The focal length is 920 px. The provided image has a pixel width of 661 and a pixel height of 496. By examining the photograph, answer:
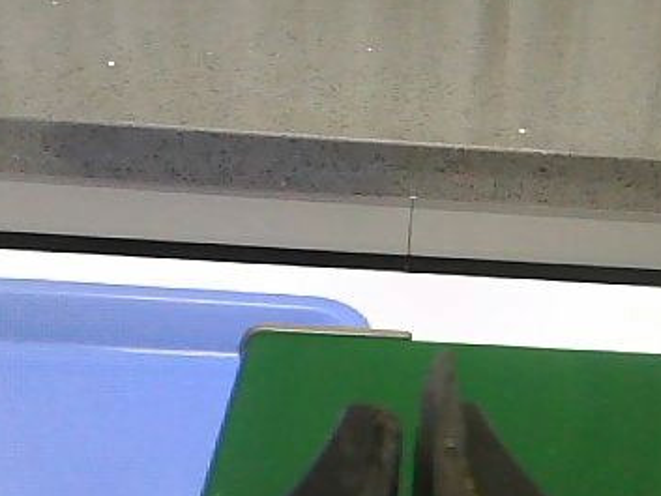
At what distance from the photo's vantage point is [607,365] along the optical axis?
0.41 meters

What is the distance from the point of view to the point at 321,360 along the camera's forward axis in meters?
0.42

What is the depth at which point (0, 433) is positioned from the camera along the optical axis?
1.561 feet

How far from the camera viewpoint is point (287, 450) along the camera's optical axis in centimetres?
36.9

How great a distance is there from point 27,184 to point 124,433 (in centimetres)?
21.7

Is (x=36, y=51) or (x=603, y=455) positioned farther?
(x=36, y=51)

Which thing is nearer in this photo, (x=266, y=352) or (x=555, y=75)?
(x=266, y=352)

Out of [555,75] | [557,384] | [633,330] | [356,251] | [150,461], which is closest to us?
[557,384]

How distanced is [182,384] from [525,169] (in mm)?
246

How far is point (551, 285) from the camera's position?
0.60 metres

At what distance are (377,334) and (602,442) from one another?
11.8 cm

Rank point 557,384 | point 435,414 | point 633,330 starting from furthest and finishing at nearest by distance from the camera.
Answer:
point 633,330, point 557,384, point 435,414

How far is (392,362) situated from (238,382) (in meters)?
0.07

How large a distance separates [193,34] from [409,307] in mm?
316

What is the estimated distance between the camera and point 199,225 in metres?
0.62

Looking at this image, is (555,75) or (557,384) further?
(555,75)

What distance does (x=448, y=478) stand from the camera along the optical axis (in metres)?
0.09

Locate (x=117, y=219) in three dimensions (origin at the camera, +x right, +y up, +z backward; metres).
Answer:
(-0.140, 0.019, -0.626)

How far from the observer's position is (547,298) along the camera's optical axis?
1.941ft

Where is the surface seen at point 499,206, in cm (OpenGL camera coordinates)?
(10.9, 2.7, -58.9)

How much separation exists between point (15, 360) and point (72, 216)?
0.424 ft

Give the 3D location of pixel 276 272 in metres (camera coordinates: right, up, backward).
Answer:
(-0.036, -0.016, -0.618)

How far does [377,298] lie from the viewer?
0.59 meters
